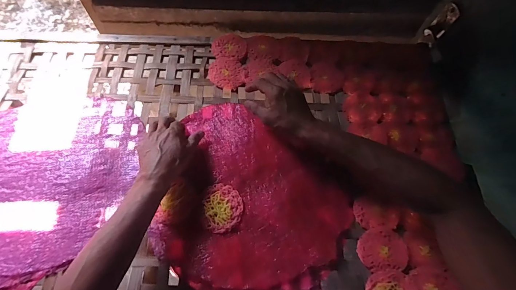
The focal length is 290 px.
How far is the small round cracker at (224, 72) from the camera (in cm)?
63.3
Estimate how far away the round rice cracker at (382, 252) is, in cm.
49.0
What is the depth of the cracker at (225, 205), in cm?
49.6
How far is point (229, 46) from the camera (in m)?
0.66
